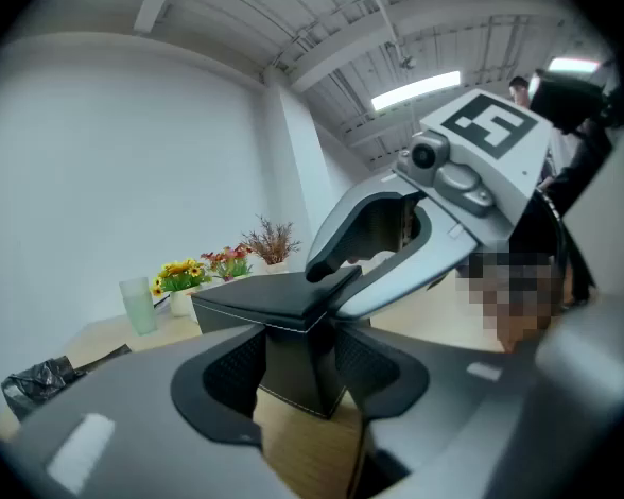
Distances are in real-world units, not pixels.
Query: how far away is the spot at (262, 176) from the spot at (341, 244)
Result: 50.5in
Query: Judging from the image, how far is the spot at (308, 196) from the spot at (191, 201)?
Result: 31.7in
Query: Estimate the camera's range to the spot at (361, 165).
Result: 138.4in
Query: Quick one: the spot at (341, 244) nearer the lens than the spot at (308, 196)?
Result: yes
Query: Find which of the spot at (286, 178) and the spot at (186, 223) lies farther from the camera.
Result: the spot at (286, 178)
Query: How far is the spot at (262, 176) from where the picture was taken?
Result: 46.8in
